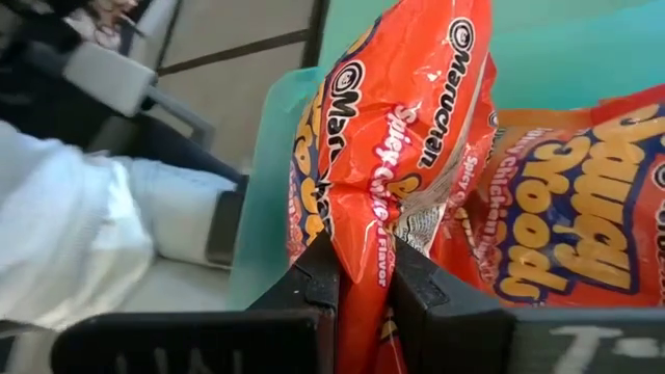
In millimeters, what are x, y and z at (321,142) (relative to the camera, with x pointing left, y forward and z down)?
(3, 91, -12)

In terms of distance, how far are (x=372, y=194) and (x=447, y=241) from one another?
6.8 centimetres

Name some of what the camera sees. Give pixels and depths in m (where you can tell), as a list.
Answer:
- red-orange packet [400, 135]: 0.088 m
- green tray [272, 187]

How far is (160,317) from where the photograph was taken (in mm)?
37

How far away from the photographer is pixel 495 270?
139mm

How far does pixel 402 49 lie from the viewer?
0.092m

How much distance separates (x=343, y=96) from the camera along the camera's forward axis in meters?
0.092

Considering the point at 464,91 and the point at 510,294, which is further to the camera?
the point at 510,294

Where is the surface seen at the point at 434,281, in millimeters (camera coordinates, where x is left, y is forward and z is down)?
(-21, 71, 19)

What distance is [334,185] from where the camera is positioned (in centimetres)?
8.5

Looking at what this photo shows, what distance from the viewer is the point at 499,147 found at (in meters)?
0.164

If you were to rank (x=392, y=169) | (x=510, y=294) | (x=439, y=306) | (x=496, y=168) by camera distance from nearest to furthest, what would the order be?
(x=439, y=306), (x=392, y=169), (x=510, y=294), (x=496, y=168)

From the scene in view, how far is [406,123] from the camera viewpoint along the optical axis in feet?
0.292

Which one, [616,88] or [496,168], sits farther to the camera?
[616,88]

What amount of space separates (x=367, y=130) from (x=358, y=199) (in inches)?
0.71

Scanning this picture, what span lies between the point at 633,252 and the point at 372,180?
8.8cm

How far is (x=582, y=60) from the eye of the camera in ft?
0.635
